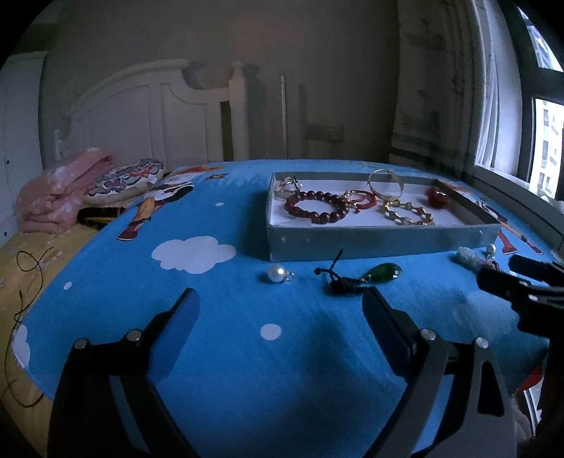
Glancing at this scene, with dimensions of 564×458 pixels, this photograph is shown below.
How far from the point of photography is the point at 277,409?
0.258 ft

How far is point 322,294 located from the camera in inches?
5.83

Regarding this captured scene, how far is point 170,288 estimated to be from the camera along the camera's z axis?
15.3 centimetres

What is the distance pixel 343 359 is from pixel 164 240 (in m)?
0.208

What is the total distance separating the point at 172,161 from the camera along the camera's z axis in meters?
0.970

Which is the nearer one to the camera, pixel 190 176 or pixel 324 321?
pixel 324 321

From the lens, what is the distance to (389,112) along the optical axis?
2.823ft

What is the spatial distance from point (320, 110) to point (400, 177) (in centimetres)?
74.6

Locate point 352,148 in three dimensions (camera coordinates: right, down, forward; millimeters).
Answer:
(346, -405, 968)

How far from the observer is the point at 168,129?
2.922ft

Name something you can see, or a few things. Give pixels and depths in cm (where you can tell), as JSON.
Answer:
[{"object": "black cable", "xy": [25, 268]}, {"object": "folded pink blanket", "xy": [56, 190]}, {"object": "patterned pillow", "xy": [127, 178], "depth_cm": 60.9}, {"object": "white headboard", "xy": [148, 116], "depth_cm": 84.6}, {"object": "grey tray", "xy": [381, 241], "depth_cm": 17.2}, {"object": "dark red bead bracelet", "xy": [316, 210]}]

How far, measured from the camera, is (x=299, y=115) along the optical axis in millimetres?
905

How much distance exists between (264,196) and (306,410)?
0.285 meters

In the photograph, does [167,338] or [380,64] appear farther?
[380,64]

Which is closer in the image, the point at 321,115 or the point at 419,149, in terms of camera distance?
the point at 419,149

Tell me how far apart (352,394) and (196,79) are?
1.180 metres

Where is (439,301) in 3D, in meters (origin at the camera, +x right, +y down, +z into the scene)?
(0.122, 0.053, 0.129)

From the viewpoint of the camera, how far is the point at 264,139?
0.957m
